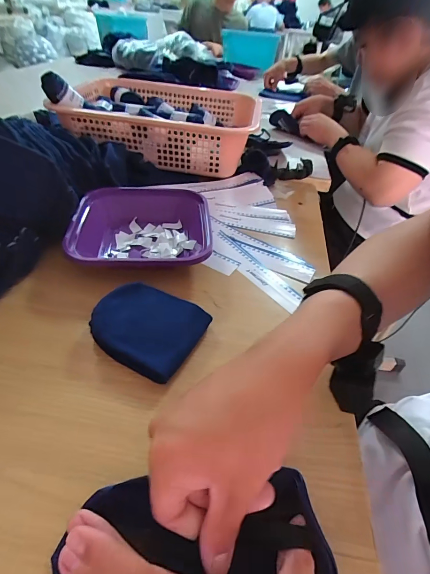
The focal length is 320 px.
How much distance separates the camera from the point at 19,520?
215 millimetres

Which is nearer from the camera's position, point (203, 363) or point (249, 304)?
point (203, 363)

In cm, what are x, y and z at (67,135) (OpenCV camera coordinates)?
(-24.0, -24.6, 51.6)

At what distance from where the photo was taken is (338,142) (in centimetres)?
78.3

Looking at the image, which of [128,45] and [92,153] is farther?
[128,45]

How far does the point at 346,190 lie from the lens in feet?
3.214

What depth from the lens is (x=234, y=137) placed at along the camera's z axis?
55.1 cm

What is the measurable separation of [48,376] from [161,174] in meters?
0.433

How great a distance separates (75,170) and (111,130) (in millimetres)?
142

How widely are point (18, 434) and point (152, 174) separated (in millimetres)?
461

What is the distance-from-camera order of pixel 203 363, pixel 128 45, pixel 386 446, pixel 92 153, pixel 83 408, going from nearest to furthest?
pixel 83 408, pixel 203 363, pixel 386 446, pixel 92 153, pixel 128 45

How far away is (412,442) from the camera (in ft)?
1.151

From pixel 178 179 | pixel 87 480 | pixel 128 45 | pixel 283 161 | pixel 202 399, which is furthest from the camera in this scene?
pixel 128 45

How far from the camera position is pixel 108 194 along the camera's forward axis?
0.487 m

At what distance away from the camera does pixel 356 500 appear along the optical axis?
9.56 inches

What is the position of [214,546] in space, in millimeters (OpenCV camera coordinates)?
(0, 154, 188)

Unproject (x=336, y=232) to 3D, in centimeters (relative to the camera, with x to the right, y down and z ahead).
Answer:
(33.3, -15.0, 86.8)

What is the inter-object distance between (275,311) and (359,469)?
180 millimetres

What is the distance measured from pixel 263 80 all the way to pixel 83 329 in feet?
4.148

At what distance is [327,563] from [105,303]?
0.926ft

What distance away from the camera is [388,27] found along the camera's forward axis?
2.022 feet

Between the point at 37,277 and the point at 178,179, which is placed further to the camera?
the point at 178,179

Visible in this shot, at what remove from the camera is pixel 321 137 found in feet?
2.593
